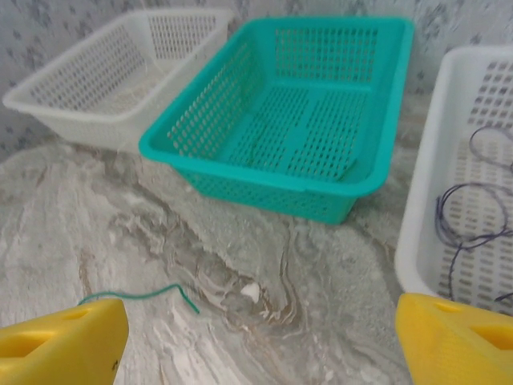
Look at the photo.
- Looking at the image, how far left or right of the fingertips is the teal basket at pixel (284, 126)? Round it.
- Right: 4 cm
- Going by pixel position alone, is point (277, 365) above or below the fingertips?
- Below
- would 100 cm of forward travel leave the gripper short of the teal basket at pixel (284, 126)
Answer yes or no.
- No
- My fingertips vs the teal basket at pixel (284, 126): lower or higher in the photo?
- Lower
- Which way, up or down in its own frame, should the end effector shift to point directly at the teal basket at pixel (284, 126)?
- Down
